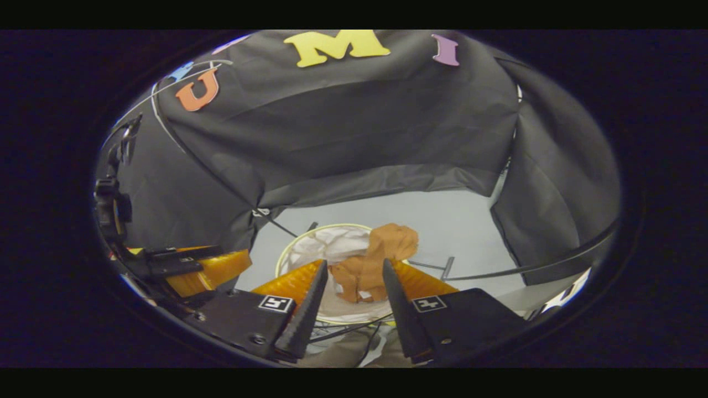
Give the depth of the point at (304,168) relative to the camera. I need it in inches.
36.0 inches from the camera.
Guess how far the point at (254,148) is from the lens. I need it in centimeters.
The camera is 63.1 centimeters from the point at (254,148).
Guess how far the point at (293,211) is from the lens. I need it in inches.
Close to 46.5 inches.
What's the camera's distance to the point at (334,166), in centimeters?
Looks like 96.8 centimeters.
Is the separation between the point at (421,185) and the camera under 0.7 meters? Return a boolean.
False
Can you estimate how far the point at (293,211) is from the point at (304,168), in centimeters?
That's roughly 42.0 centimeters.
